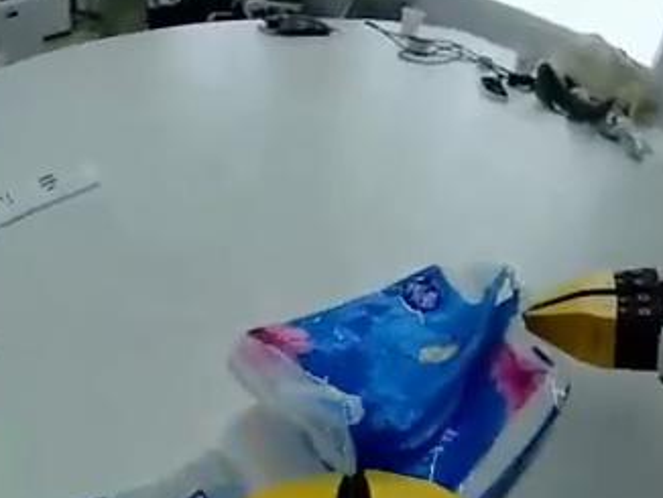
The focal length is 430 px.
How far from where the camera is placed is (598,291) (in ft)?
0.55

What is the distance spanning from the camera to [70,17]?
3.72m

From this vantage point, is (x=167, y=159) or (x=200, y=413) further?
(x=167, y=159)

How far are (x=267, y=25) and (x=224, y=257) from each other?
797mm

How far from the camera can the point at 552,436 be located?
18.9 cm

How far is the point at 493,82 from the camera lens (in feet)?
2.50

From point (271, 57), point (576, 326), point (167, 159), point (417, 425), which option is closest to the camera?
point (417, 425)

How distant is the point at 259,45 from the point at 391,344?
713 mm

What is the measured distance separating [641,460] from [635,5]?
208.9 centimetres

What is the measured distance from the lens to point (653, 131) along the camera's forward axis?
86.6 cm

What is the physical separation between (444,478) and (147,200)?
0.873ft

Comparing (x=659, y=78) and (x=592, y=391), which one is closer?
(x=592, y=391)

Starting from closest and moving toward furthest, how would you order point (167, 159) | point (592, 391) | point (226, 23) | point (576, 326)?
point (576, 326) → point (592, 391) → point (167, 159) → point (226, 23)

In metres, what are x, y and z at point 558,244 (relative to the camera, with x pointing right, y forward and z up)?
(0.197, 0.339, 0.007)

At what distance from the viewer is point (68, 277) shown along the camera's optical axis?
22.4cm

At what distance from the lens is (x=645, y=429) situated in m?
0.20

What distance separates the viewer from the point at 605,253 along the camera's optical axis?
0.35 meters

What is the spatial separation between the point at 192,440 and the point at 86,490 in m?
0.05

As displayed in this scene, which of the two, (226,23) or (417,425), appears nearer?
(417,425)

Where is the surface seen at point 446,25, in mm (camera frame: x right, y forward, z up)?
(604, 2040, 1216)

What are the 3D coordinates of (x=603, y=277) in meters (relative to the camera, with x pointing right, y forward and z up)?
(0.129, 0.176, -0.011)

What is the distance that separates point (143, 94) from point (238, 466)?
0.46m

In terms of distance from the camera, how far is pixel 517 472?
170 millimetres
